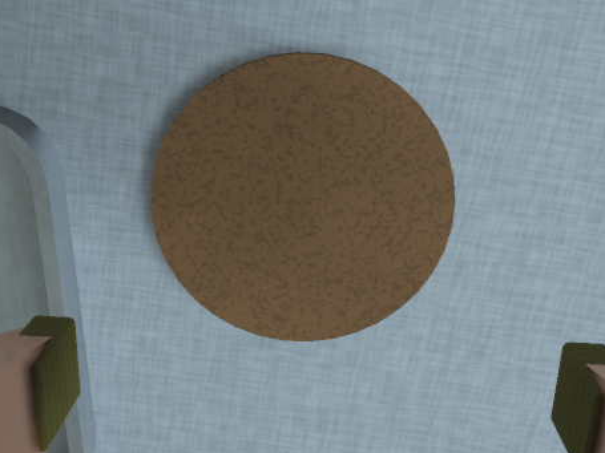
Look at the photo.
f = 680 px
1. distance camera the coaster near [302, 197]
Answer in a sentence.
The camera sees the coaster near [302, 197] at a depth of 8.1 in.
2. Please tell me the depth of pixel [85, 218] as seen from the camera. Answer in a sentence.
The camera is separated from pixel [85, 218] by 8.3 in.
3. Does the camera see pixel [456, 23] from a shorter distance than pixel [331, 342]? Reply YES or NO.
YES.
